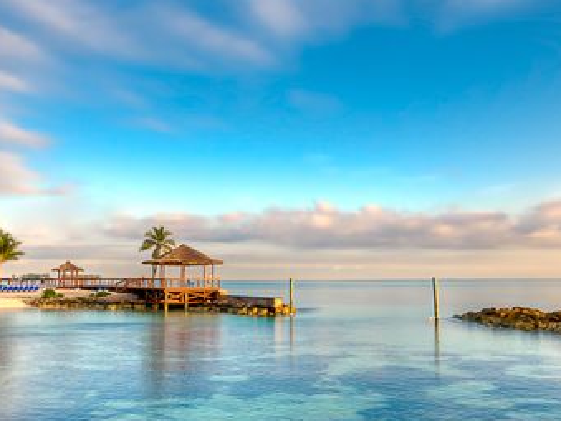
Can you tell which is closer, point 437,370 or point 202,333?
point 437,370

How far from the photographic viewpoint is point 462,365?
88.2 ft

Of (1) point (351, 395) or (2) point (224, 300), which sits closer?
(1) point (351, 395)

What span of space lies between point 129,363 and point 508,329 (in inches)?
1201

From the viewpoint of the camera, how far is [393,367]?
2652 cm

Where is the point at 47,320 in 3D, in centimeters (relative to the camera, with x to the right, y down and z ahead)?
(-2064, 986, 4887)

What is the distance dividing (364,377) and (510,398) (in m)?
6.24

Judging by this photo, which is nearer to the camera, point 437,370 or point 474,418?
point 474,418

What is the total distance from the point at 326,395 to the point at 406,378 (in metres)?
5.01

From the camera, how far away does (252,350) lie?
3183 cm

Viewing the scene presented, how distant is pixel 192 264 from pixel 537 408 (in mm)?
42211

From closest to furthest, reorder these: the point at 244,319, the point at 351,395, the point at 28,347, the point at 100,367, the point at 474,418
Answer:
the point at 474,418 → the point at 351,395 → the point at 100,367 → the point at 28,347 → the point at 244,319

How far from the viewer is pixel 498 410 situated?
17.7m

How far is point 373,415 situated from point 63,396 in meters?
10.3

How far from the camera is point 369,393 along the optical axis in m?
20.3

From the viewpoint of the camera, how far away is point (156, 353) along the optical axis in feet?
97.1

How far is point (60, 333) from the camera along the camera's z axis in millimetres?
38464

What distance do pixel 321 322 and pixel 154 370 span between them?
1173 inches

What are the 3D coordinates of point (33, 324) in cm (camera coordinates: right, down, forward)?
(-2036, 947, 4562)

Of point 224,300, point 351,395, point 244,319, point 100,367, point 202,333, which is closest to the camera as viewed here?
point 351,395

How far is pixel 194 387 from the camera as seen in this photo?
2108cm

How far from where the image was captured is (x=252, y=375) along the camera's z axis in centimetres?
2383

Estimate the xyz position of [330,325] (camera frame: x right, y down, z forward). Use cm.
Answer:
(441, 1035, 4920)
